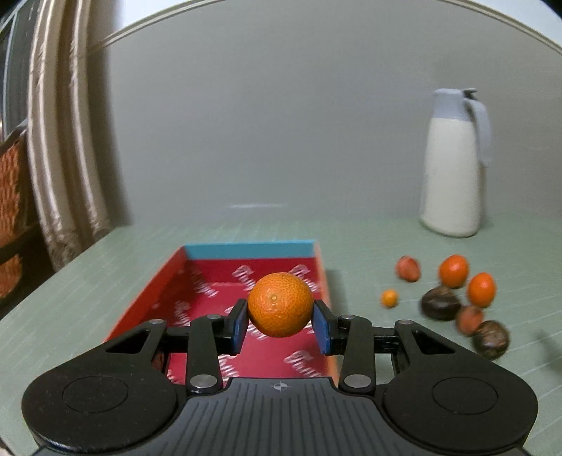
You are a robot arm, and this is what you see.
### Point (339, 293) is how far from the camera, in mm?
~302 mm

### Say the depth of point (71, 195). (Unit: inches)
~20.5 in

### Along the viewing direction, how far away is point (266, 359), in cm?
~21.6 cm

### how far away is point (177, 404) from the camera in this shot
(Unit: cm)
~5.1 cm

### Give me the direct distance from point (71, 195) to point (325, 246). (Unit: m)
~0.640 m

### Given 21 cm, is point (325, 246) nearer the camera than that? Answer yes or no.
No

